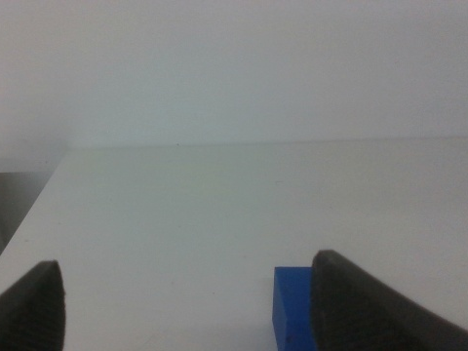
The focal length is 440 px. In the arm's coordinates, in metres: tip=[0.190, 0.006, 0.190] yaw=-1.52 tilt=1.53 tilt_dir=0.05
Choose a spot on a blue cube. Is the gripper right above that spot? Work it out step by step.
Blue cube: pixel (292, 307)
Spot straight below the gripper: below the image
Offset right in the image ~ 0.063 m
Offset up in the image ~ 0.117 m
Image right, in the arm's axes = (cos(yaw), sin(yaw)) = (cos(-1.52), sin(-1.52)) = (0.051, -0.999)
Image up, in the arm's axes = (-sin(yaw), cos(yaw)) = (0.999, 0.051)
Move = offset right * image right + offset up * image up = 0.063 * (0.051, -0.999) + 0.117 * (0.999, 0.051) = (0.120, -0.057) m
Target = tip + move = (0.190, 0.006) + (0.120, -0.057) = (0.310, -0.051) m
Distance to move = sqrt(0.120**2 + (-0.057)**2) = 0.133 m
Lined up (within 0.02 m)? 0.133 >= 0.02, so no
